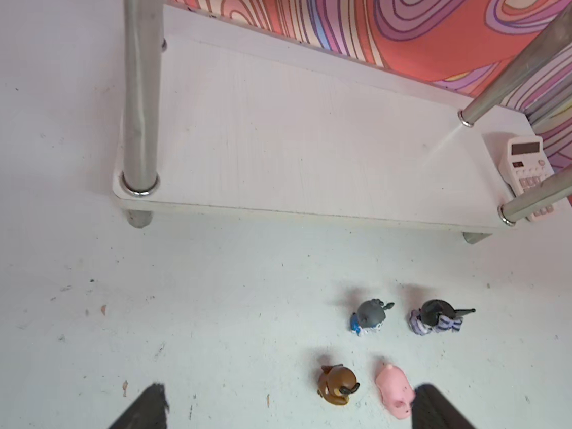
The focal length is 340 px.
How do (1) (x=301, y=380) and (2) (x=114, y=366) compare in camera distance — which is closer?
(2) (x=114, y=366)

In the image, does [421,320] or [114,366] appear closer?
[114,366]

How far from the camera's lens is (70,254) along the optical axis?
303 mm

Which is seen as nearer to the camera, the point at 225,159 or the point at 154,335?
the point at 154,335

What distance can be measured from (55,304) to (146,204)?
0.11 metres

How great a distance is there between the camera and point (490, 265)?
0.50 meters

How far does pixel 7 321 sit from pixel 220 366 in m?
0.17

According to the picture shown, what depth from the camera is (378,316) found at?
34.6 centimetres

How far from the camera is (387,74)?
62.7 cm

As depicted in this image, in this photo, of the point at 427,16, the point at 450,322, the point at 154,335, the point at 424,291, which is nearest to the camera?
the point at 154,335

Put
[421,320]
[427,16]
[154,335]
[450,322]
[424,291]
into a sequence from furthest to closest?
[427,16]
[424,291]
[421,320]
[450,322]
[154,335]

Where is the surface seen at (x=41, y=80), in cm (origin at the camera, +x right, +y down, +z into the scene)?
(-26.1, -13.4, 36.4)

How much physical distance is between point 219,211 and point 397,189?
217 millimetres

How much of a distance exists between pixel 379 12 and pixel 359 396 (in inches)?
21.80

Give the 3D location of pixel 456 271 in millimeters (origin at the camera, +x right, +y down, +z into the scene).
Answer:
(238, 74, 474)

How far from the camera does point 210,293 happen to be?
0.33 meters

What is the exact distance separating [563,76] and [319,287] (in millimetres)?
756

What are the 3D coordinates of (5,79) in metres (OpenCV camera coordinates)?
(-0.286, -0.129, 0.350)

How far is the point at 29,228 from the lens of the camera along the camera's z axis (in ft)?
0.99

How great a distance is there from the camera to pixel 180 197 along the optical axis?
0.29m

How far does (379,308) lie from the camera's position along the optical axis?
348 millimetres

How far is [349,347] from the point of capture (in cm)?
36.4

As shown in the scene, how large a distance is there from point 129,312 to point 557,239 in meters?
0.69
